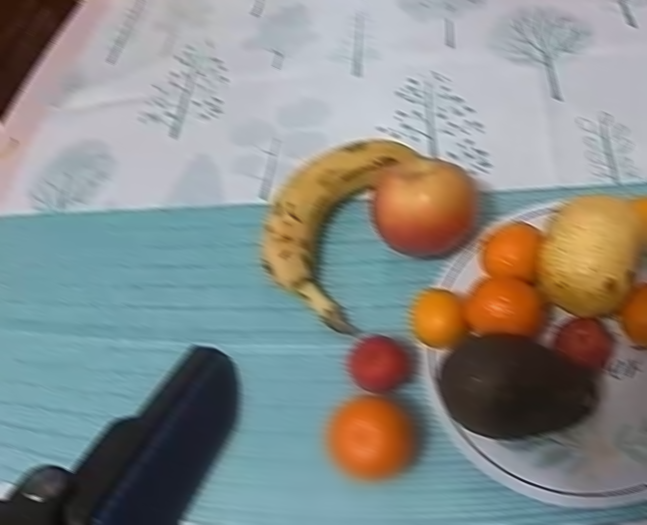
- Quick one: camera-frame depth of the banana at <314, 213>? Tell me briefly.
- 41.1cm from the camera.
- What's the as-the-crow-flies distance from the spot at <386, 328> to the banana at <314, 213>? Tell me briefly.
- I'd say 9.2cm.
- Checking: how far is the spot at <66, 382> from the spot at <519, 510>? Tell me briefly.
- I'd say 31.3cm.
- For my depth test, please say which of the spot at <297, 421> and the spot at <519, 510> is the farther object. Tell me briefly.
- I think the spot at <297, 421>.
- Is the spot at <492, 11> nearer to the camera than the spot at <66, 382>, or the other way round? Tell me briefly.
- The spot at <66, 382> is in front.
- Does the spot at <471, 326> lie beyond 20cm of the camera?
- Yes.
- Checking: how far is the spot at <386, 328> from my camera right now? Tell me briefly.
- It's 37.7cm away.
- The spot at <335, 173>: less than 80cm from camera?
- Yes.
